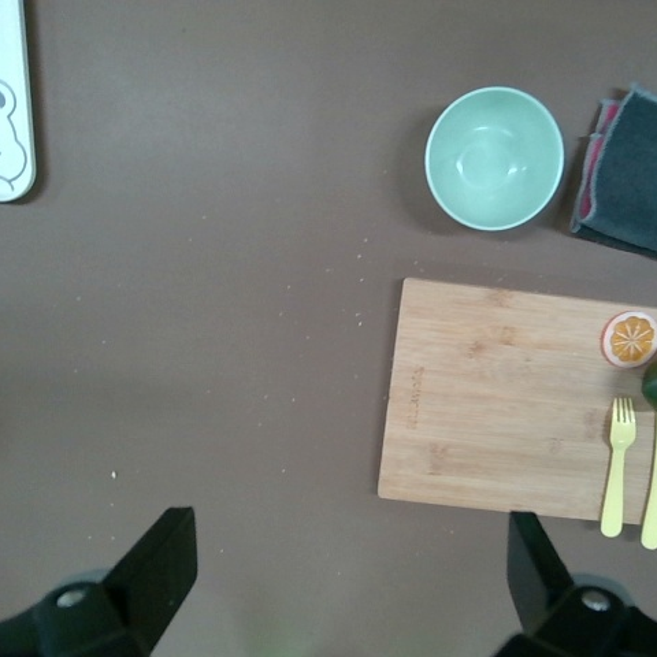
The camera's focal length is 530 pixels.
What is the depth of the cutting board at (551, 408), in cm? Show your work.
True size ~ 23.6 cm
Edges: (539, 513), (565, 297)
Apparent size = sqrt((565 - 539)**2 + (513 - 297)**2) = 218 px
Distance from the camera = focal length * true size / apparent size = 530 * 23.6 / 218 = 57.4 cm
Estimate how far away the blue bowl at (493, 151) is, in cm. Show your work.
True size ~ 12.0 cm
Edges: (494, 88), (494, 229)
Apparent size = 229 - 88 = 141 px
Distance from the camera = focal length * true size / apparent size = 530 * 12.0 / 141 = 45.1 cm
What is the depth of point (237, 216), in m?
0.524
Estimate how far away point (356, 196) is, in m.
0.520
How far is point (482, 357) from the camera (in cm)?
53.6
